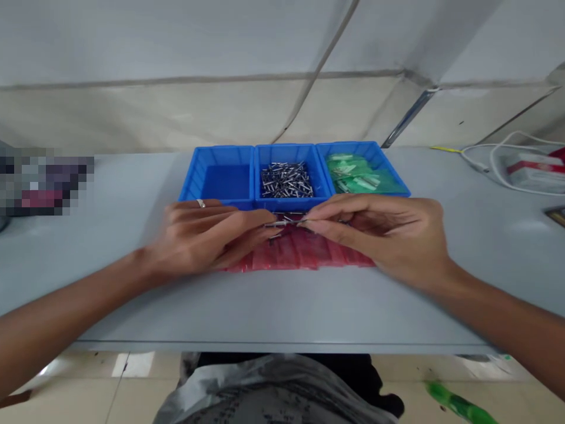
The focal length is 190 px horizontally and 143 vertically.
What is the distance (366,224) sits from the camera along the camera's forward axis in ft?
0.633

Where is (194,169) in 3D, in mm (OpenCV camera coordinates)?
(-134, -86, 265)

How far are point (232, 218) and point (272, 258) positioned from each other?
4.69 inches

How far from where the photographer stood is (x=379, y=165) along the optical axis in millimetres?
301

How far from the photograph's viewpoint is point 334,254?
229 mm

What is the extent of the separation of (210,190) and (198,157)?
7.3 cm

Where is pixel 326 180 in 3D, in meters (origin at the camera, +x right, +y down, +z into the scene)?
(0.058, -0.059, 0.263)

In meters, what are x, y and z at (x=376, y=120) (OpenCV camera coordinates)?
(0.197, -0.257, 0.417)

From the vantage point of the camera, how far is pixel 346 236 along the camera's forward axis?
145 millimetres

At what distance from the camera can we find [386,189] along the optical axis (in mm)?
266

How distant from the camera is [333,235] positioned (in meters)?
0.150

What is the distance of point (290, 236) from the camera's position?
245 millimetres

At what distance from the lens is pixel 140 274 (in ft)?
0.524

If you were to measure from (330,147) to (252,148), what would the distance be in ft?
0.422

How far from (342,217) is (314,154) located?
6.36 inches

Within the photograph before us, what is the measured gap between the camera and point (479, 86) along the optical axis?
0.308 m
